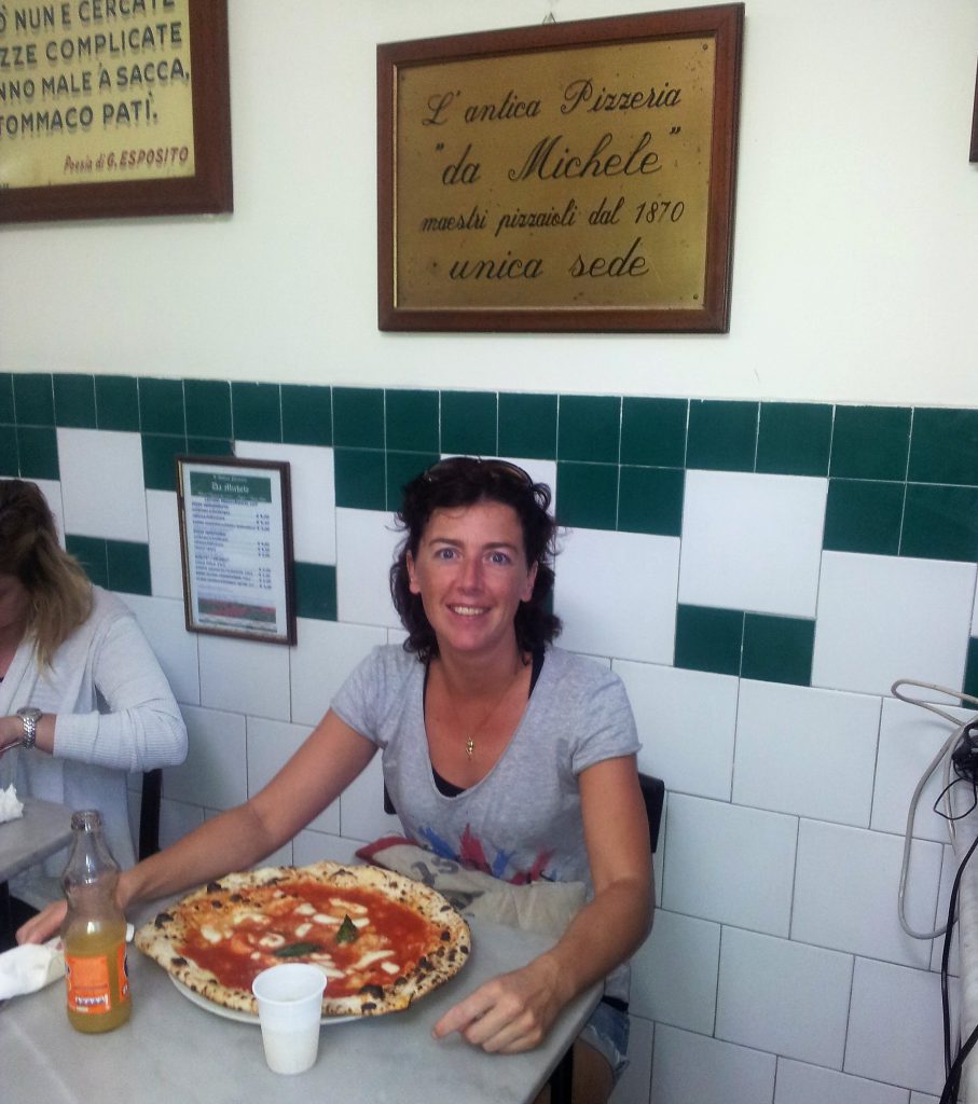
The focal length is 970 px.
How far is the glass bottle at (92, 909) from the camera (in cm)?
107.3
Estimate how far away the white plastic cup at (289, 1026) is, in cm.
98.1
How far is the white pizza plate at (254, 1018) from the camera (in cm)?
105.6
